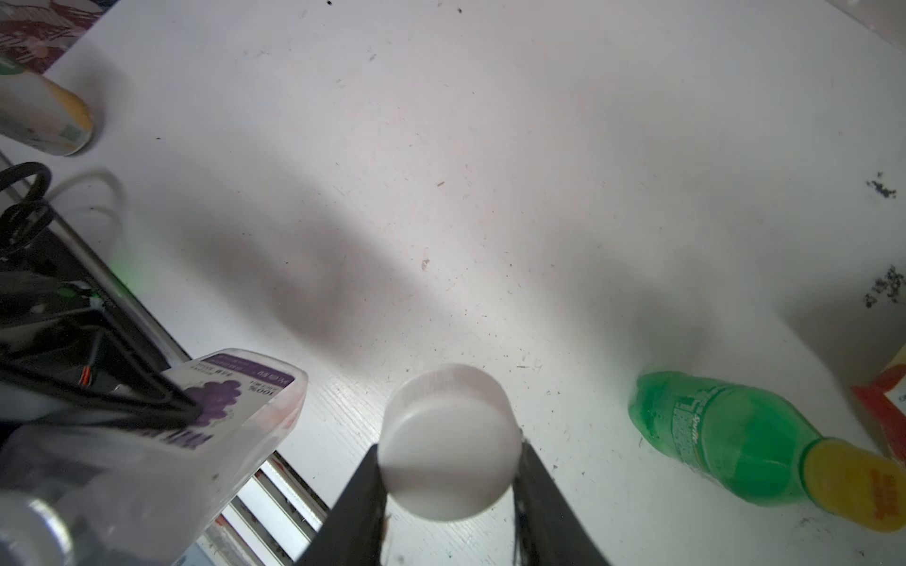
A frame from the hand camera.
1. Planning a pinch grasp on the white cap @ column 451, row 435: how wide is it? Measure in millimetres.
I'd estimate 36 millimetres.
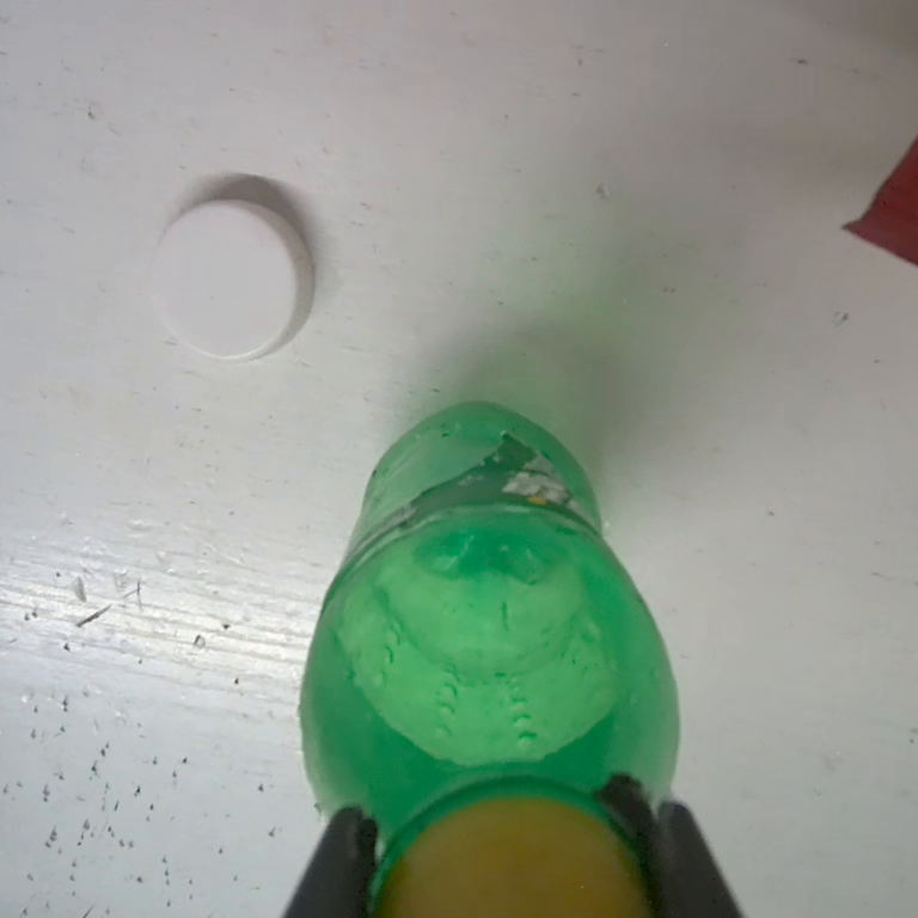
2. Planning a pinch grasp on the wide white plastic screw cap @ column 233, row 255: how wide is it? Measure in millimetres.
I'd estimate 41 millimetres.
